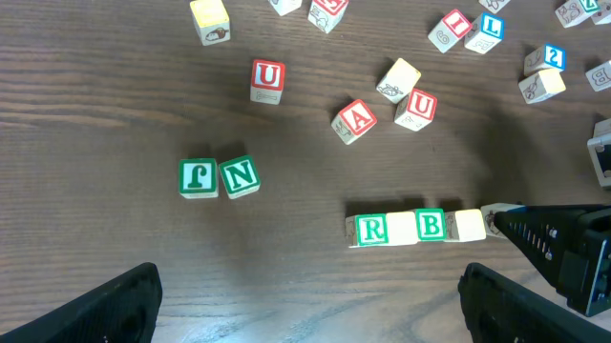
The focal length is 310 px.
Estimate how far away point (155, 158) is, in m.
0.287
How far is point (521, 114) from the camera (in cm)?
38.5
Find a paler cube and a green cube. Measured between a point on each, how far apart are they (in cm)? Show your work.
Paler cube: pixel (487, 33), depth: about 36.2 cm
Green cube: pixel (239, 171), depth: about 26.9 cm
Difference in the image plane: about 31.6 cm
Depth difference = 36.2 - 26.9 = 9.3 cm
Total distance = sqrt(difference in the image plane^2 + depth difference^2) = sqrt(31.6^2 + 9.3^2) = 32.9 cm
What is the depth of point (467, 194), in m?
0.344
